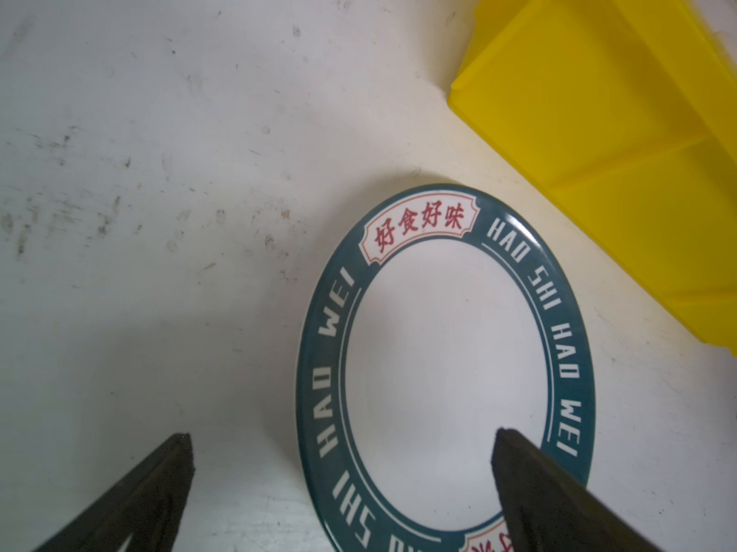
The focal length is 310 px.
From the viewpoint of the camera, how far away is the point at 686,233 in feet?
0.697

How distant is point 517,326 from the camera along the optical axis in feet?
0.635

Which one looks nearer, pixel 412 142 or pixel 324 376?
pixel 324 376

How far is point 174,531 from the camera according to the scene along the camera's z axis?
8.2cm

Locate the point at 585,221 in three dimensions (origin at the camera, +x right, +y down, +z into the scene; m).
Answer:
(0.157, -0.038, 0.239)

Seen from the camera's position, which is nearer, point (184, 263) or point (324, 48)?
point (184, 263)

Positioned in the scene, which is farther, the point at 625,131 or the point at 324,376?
the point at 625,131

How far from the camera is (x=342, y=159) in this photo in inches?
6.17

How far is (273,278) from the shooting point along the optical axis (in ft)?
0.428

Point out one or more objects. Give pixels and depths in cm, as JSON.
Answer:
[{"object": "teal-rimmed plate", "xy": [444, 378], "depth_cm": 16.5}, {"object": "yellow bin", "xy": [626, 157], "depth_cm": 18.3}]

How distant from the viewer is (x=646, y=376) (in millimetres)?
259

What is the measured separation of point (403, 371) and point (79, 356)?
12.6 cm

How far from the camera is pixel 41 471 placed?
8.8 centimetres

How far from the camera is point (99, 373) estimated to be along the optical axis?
0.098 metres

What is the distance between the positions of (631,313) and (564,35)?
0.214m

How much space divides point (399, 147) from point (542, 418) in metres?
0.167

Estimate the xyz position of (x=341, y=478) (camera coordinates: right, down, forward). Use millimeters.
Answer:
(-11, 72, 119)

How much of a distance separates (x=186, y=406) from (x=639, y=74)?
0.228 meters
